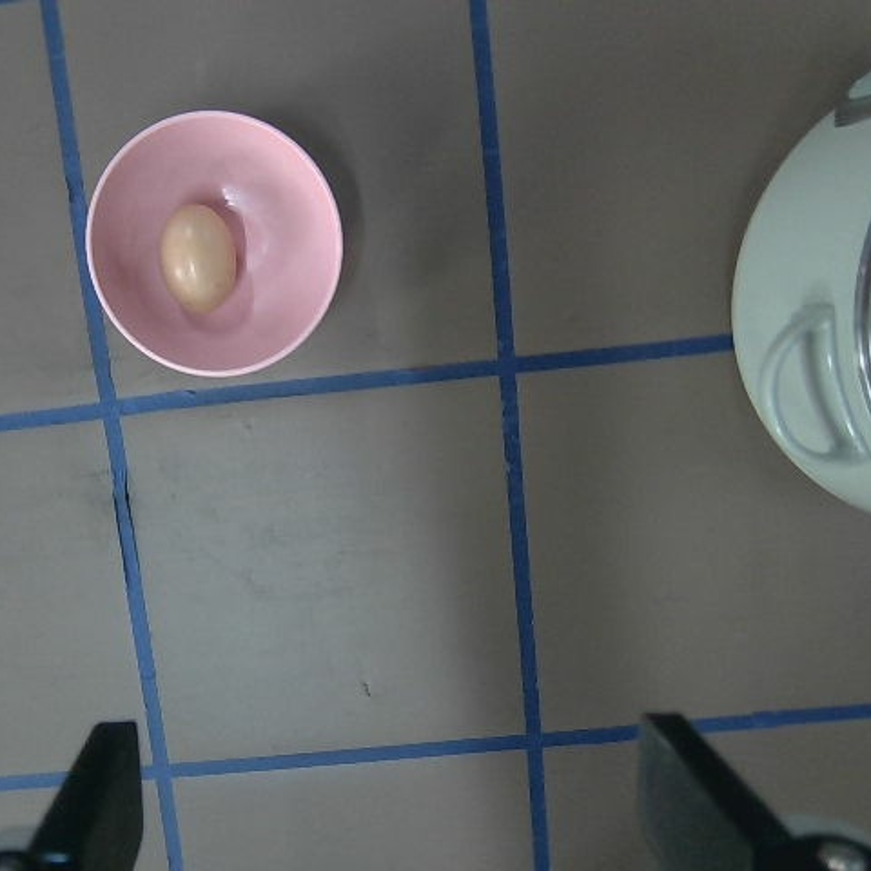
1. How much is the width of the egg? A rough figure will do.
42 mm
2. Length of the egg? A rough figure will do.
60 mm
